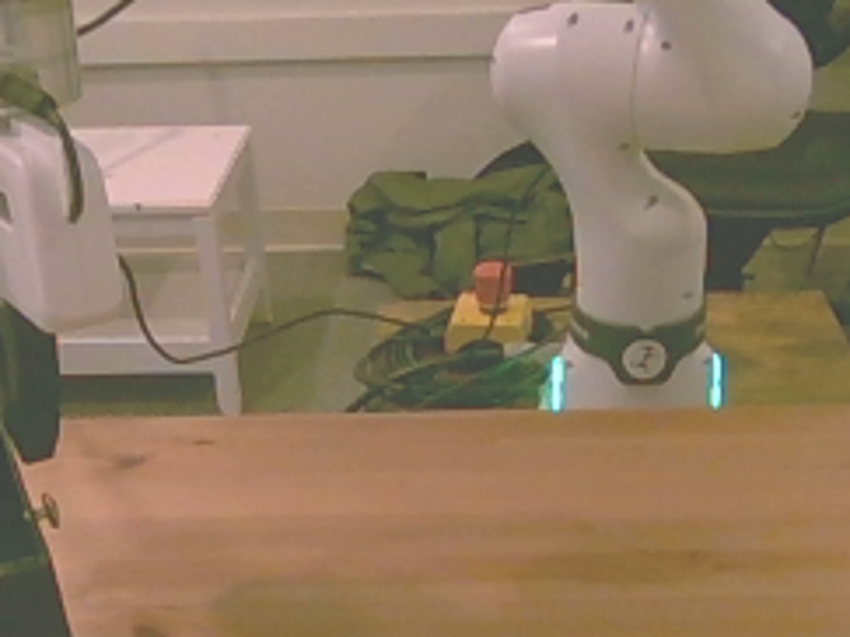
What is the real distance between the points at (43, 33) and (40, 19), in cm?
0.6
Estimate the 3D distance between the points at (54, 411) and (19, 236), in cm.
13.6
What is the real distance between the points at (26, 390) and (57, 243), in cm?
12.8
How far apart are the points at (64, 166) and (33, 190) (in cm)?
1.7
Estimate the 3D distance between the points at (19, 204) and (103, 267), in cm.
4.1
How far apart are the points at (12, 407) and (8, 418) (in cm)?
1.3
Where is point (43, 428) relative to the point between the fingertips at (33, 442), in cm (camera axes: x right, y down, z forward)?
0.9, -0.6, -1.1
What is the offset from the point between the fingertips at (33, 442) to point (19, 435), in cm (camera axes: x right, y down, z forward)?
-0.2, -0.3, -1.7
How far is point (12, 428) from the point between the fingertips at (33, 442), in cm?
1.7
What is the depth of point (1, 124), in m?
0.571
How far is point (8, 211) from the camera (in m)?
0.559
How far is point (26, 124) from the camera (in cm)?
55.5
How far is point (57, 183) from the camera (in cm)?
54.2
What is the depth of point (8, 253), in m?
0.574
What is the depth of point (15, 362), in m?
0.645
